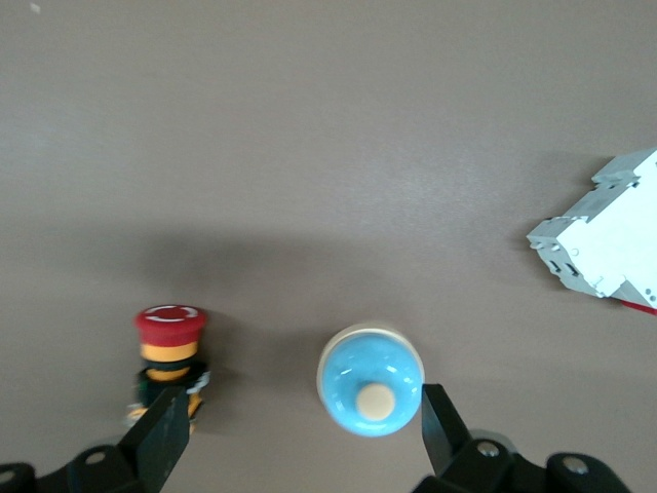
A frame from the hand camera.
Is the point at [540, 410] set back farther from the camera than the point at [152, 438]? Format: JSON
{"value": true}
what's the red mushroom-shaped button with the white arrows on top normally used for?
it's normally pressed to stop a machine in an emergency.
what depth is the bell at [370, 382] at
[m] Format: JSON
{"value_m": 0.212}
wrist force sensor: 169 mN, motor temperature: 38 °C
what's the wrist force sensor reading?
the wrist force sensor reads 169 mN.
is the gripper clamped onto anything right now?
no, its jaws are open and not clamped onto anything.
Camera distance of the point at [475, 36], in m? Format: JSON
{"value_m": 0.233}
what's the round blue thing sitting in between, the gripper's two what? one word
fingers
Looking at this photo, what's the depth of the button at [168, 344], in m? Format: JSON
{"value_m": 0.220}
